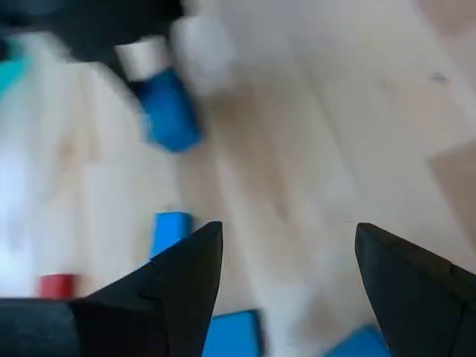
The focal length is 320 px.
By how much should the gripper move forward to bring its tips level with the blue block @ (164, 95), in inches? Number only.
5.3
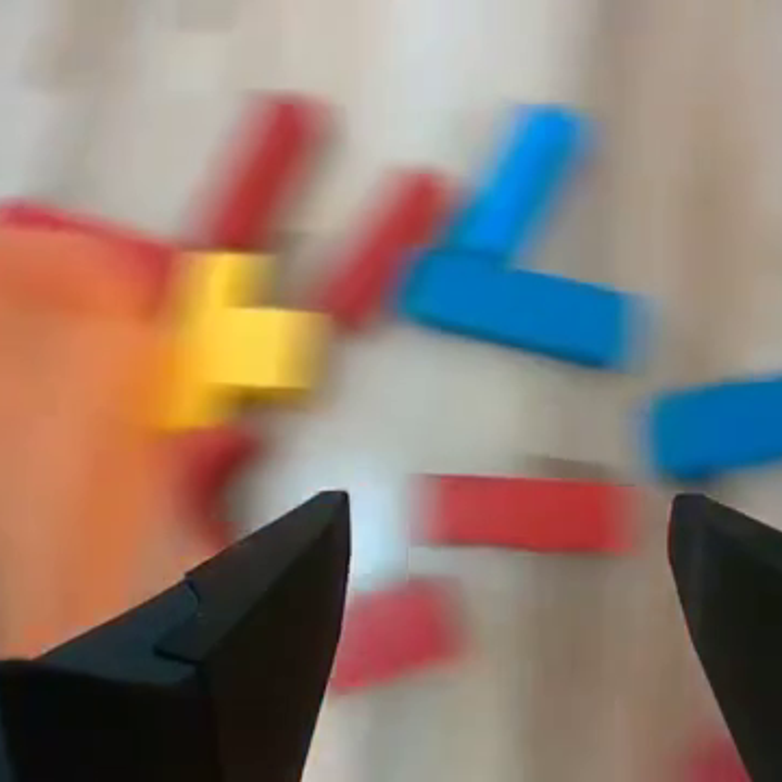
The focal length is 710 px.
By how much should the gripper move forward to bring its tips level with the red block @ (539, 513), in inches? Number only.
5.1
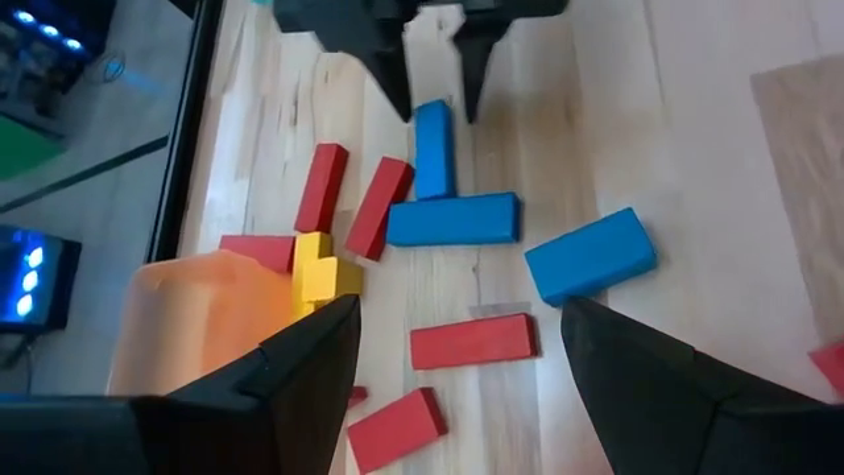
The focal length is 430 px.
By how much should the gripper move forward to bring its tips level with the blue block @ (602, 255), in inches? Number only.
4.2
